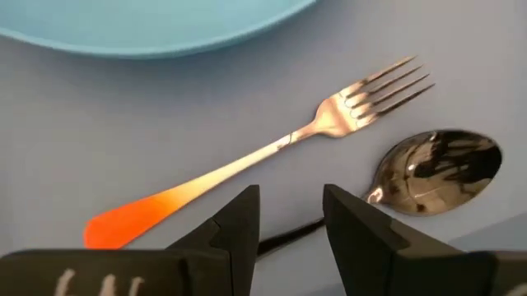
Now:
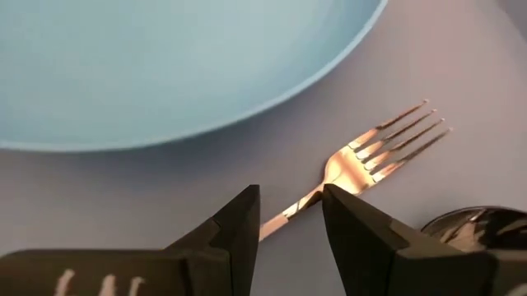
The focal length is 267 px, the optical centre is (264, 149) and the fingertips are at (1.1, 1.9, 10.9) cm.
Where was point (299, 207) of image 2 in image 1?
[291, 140]
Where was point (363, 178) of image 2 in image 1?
[348, 124]
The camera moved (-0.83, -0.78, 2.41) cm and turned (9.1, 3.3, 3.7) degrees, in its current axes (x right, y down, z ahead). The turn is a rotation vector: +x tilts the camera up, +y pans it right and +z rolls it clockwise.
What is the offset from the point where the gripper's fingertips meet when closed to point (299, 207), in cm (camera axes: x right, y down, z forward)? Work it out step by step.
Match in image 1: (291, 140)
Lens distortion: small
Corrected for the turn = (291, 140) rotated by (-9.1, -3.3, -3.7) degrees = (276, 181)
Shift in y = 181 - 207 = -26 px
Pixels from centre = 181 - 149 = 32 px
Depth = (focal length × move down - pixels from centre × move ahead) / shift = (267 × (-0.78) - 32 × 2.41) / (-26) = (-208.26 - 77.12) / (-26) = -285.38 / (-26) = 11.0 cm
Right of the camera = (x - centre x) × depth / focal length = (299 - 264) × 11.0 / 267 = 1.4 cm
Down from the camera = (y - centre y) × depth / focal length = (207 - 149) × 11.0 / 267 = 2.4 cm
Offset = (right, down, depth) - fingertips = (1.4, 2.4, 11.0) - (1.1, 1.9, 10.9) = (0.3, 0.5, 0.1) cm
Between the fingers? yes
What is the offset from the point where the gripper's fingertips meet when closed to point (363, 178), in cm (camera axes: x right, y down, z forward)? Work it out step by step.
Match in image 1: (348, 124)
Lens distortion: small
Corrected for the turn = (348, 124) rotated by (-9.1, -3.3, -3.7) degrees = (331, 162)
Shift in x = 331 - 363 = -32 px
Pixels from centre = 331 - 264 = 67 px
Depth = (focal length × move right - pixels from centre × move ahead) / shift = (267 × (-0.83) - 67 × 2.41) / (-32) = (-221.61 - 161.47) / (-32) = -383.08 / (-32) = 12.0 cm
Right of the camera = (x - centre x) × depth / focal length = (363 - 264) × 12.0 / 267 = 4.4 cm
Down from the camera = (y - centre y) × depth / focal length = (178 - 149) × 12.0 / 267 = 1.3 cm
Offset = (right, down, depth) - fingertips = (4.4, 1.3, 12.0) - (1.1, 1.9, 10.9) = (3.3, -0.6, 1.1) cm
Between the fingers? maybe
